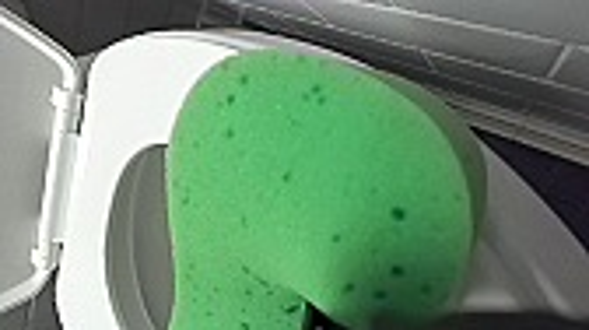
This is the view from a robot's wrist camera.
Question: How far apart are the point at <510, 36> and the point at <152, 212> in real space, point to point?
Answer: Around 392 millimeters.

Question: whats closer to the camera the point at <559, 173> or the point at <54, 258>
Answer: The point at <54, 258>.

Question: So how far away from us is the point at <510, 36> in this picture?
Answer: Around 168 millimeters.

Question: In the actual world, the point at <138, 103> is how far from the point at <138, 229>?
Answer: Around 187 millimeters.

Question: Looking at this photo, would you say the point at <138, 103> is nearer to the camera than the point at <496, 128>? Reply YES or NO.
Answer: YES.

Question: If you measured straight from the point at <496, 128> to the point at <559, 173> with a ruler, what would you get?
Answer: Around 110 millimeters.

